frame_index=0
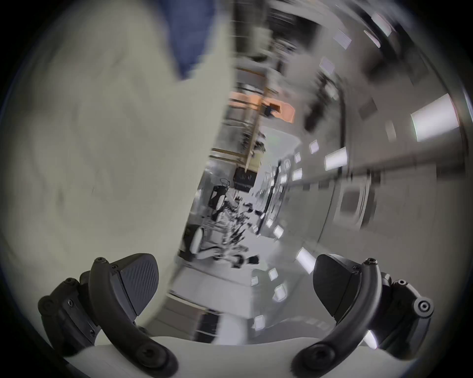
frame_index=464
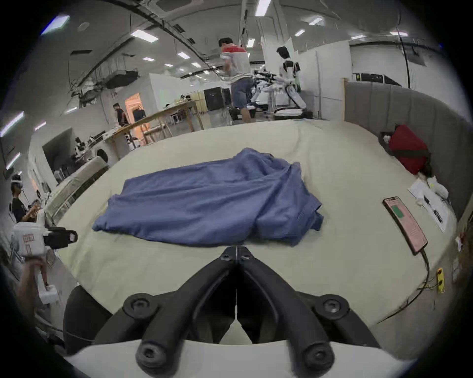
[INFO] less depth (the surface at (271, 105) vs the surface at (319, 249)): The surface at (319, 249)
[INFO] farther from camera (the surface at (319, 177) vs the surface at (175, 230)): The surface at (319, 177)
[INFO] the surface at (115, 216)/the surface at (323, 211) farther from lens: The surface at (115, 216)
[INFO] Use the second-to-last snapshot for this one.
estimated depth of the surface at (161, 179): 19 inches
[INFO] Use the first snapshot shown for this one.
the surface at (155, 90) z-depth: 10 inches
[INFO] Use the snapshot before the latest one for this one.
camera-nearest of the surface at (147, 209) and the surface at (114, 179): The surface at (114, 179)
